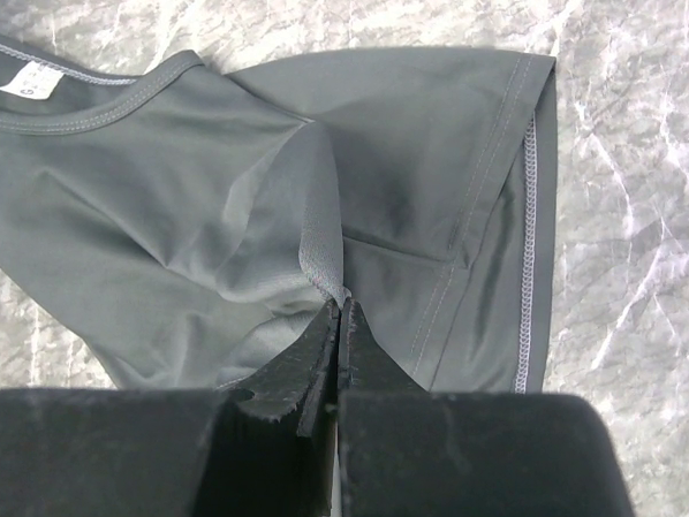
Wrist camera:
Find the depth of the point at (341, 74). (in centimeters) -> 26.8
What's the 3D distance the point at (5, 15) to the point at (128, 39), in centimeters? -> 8.7
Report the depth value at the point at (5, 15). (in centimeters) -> 30.1
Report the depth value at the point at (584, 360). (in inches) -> 10.7
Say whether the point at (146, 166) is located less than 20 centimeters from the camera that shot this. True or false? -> false
